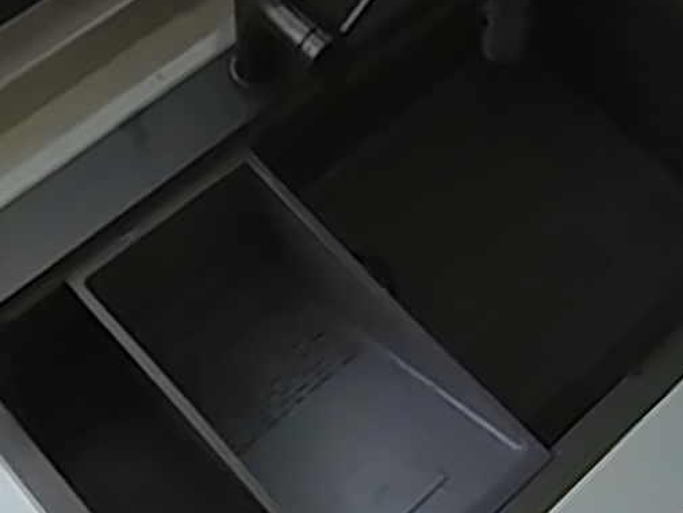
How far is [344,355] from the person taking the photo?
0.98 metres

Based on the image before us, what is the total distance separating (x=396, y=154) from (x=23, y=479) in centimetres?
46.2

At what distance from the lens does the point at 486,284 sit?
109.6cm

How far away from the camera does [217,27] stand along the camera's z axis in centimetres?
91.4

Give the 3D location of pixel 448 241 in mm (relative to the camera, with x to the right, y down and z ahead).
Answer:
(106, -15, 1080)

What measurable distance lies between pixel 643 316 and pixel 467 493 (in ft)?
1.04

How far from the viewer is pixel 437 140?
1.01 meters

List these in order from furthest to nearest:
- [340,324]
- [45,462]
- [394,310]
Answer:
1. [340,324]
2. [394,310]
3. [45,462]

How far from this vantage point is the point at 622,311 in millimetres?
1076

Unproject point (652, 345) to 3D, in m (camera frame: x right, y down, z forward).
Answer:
(0.310, 0.089, 1.090)

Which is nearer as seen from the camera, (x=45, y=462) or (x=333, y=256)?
(x=45, y=462)

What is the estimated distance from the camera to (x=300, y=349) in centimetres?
100.6

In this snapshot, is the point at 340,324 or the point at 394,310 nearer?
the point at 394,310

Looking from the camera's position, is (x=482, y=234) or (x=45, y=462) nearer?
(x=45, y=462)

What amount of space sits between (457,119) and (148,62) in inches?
11.03

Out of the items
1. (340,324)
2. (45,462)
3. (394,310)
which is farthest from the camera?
(340,324)

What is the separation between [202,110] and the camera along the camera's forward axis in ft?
3.06

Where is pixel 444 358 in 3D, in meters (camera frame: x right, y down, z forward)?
(0.084, 0.083, 0.892)

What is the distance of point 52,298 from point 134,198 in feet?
0.37

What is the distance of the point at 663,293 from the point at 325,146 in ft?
1.17

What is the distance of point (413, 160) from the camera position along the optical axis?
1.03 meters

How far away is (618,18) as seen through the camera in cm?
101.5

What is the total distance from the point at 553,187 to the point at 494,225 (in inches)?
2.83
